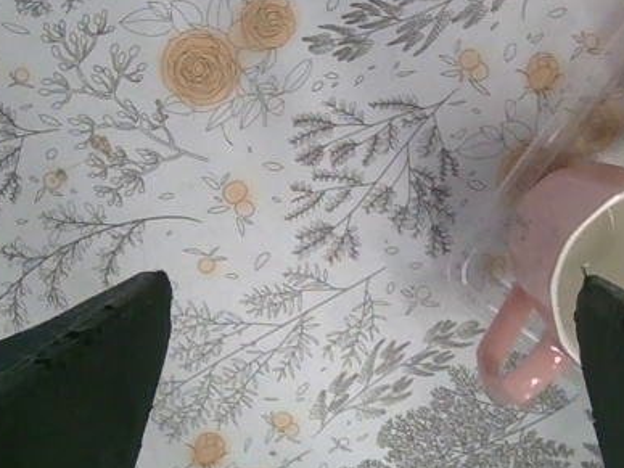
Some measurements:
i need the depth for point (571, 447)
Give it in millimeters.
About 392 mm.
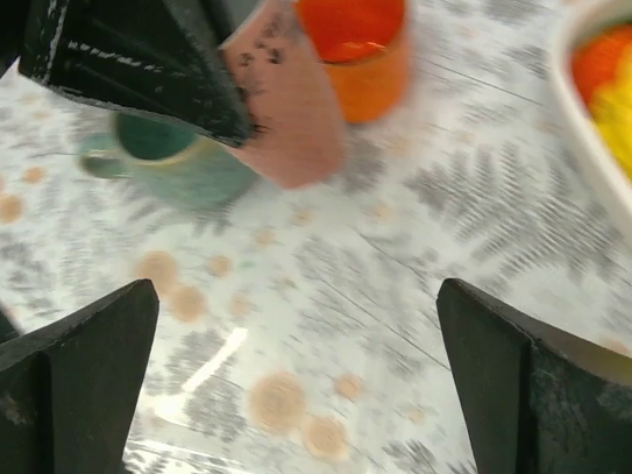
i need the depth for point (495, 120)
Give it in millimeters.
About 401 mm.
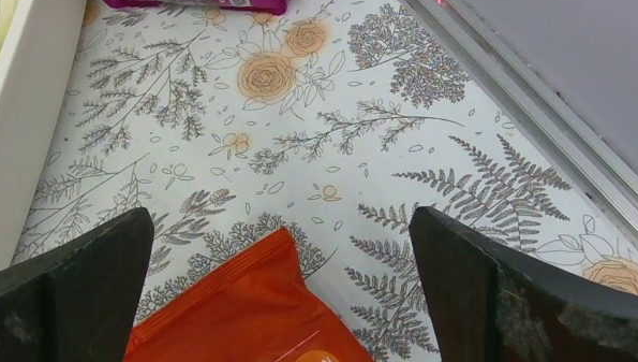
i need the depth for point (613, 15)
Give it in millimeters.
About 271 mm.
